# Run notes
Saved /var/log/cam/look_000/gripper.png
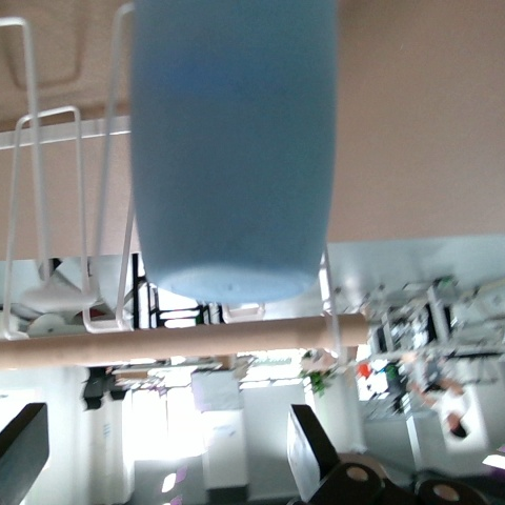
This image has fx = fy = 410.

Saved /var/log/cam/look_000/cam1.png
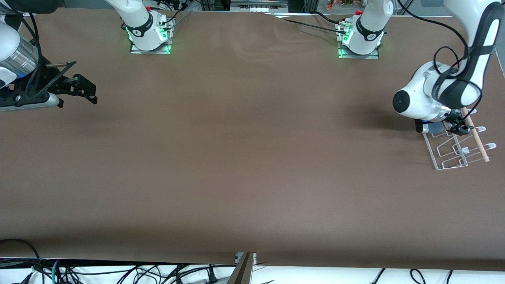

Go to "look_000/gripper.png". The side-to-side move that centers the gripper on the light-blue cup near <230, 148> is 2.1 cm to the right.
